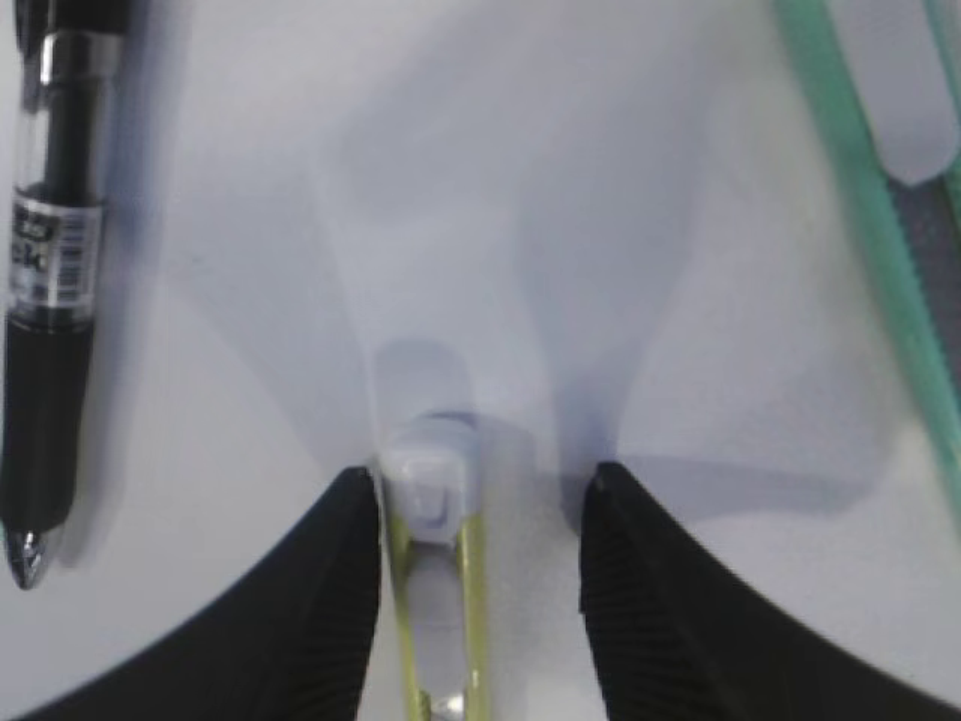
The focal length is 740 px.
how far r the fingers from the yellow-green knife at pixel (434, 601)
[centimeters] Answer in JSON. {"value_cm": 1.9}
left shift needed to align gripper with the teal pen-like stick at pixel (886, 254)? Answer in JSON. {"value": false}
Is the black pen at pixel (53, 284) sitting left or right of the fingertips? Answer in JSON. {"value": "left"}
